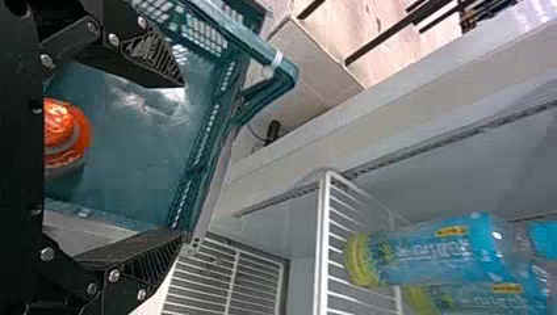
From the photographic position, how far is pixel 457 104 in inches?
11.10

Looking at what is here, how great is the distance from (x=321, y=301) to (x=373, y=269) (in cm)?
7.1

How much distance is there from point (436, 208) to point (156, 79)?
466 mm

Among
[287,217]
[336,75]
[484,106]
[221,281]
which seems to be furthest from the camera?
[336,75]

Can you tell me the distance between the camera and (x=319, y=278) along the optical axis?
1.035 ft

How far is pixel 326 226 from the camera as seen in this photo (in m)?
0.350

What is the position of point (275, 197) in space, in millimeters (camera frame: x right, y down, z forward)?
(-14, 73, 507)

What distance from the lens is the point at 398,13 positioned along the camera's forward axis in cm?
230.2

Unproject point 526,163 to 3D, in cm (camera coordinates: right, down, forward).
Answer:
(29.8, 0.9, 34.7)

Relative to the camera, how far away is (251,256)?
804mm

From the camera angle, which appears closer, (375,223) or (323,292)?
(323,292)

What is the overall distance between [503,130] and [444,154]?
65 millimetres

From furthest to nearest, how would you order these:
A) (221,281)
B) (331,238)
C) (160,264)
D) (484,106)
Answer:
(221,281), (331,238), (484,106), (160,264)

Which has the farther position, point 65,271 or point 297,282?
point 297,282

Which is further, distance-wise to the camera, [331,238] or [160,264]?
[331,238]

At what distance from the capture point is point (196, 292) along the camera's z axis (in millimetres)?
672

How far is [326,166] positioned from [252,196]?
0.169 meters

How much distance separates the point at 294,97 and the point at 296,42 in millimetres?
268

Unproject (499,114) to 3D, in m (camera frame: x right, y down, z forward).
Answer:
(0.219, -0.042, 0.286)

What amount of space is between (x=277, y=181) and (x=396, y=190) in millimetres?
184

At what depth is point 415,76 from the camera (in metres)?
0.281

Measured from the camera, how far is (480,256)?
0.249 metres

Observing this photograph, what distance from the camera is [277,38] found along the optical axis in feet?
3.465
